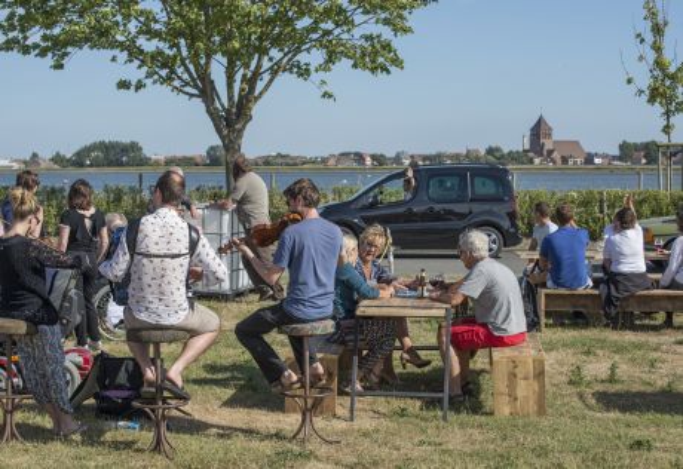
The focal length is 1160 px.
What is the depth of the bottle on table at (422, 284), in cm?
971.9
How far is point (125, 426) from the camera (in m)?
8.086
